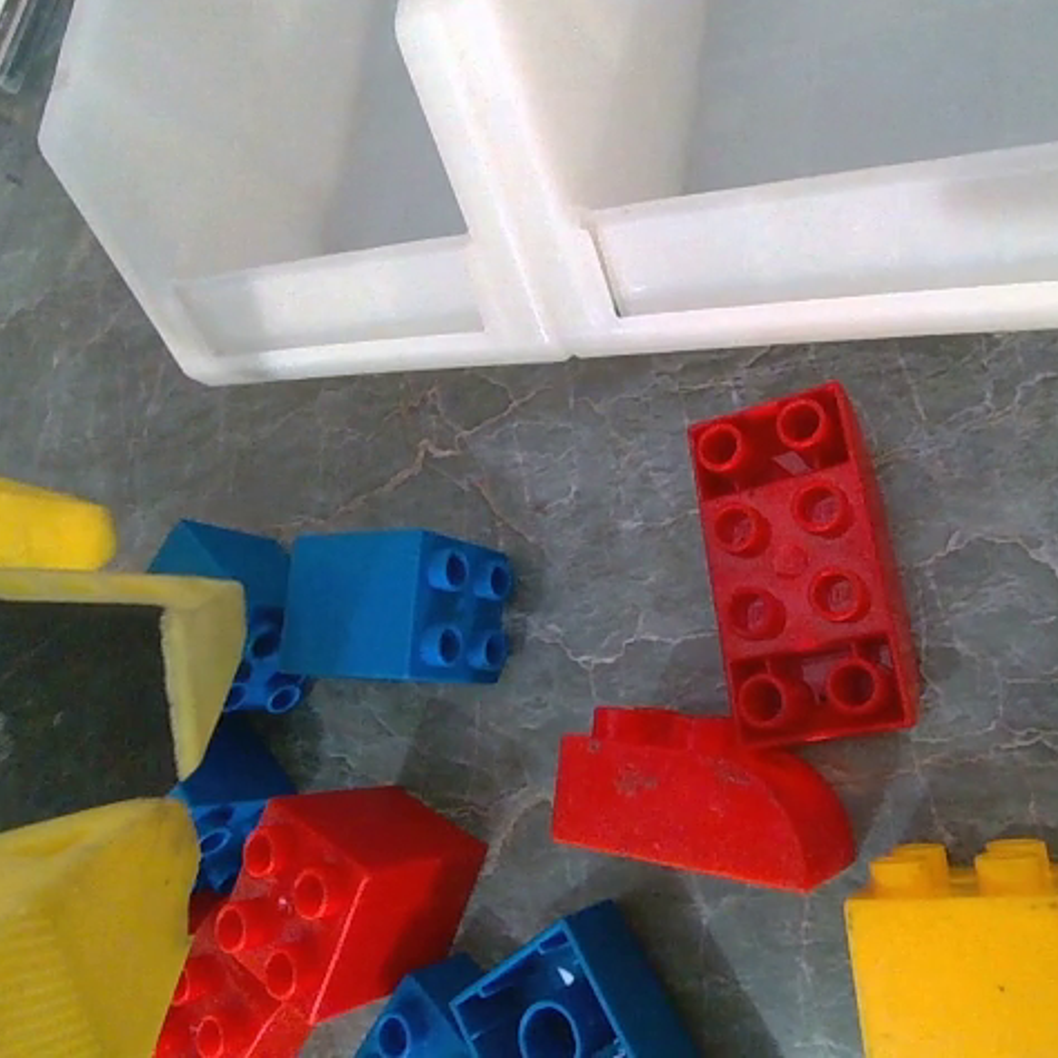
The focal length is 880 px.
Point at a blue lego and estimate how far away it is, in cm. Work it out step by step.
Position in the image: (398, 606)
Edge pixels: (289, 599), (503, 609)
Apparent span = sqrt((503 - 289)**2 + (609 - 599)**2) = 214 px
Real span ~ 4.8 cm
Depth = focal length * real span / apparent span = 880 * 4.8 / 214 = 19.7 cm
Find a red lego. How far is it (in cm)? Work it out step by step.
Position in the image: (661, 789)
Edge pixels: (561, 762), (849, 824)
Apparent span = sqrt((849 - 561)**2 + (824 - 762)**2) = 295 px
Real span ~ 5.4 cm
Depth = focal length * real span / apparent span = 880 * 5.4 / 295 = 16.1 cm
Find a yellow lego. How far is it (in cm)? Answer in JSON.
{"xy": [969, 969], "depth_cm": 12.2}
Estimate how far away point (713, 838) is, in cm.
14.2
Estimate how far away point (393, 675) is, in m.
0.180
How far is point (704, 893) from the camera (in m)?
0.173
